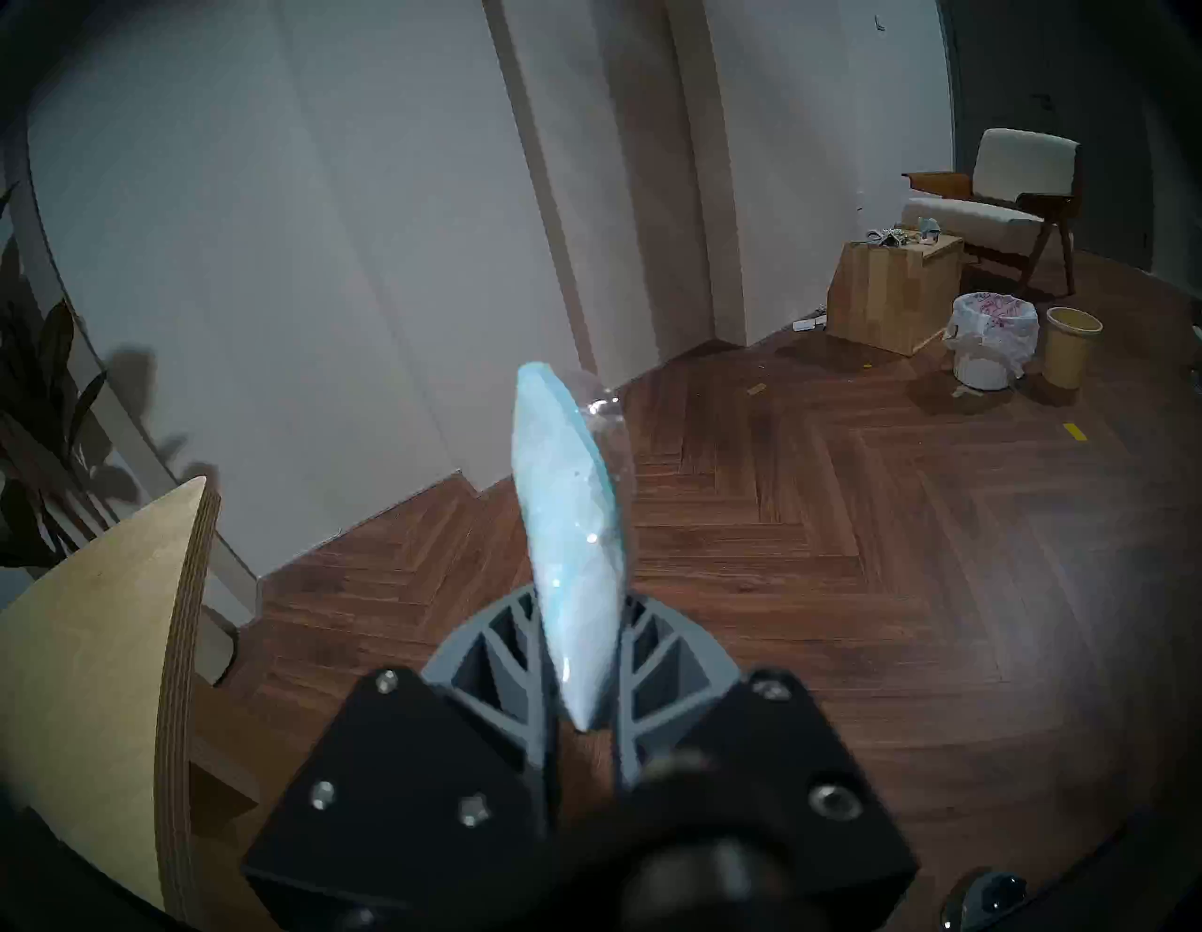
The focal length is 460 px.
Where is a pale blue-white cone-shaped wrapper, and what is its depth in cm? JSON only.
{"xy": [561, 477], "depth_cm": 9.7}
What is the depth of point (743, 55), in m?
1.40
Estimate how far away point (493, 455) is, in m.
1.51
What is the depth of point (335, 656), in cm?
109.3
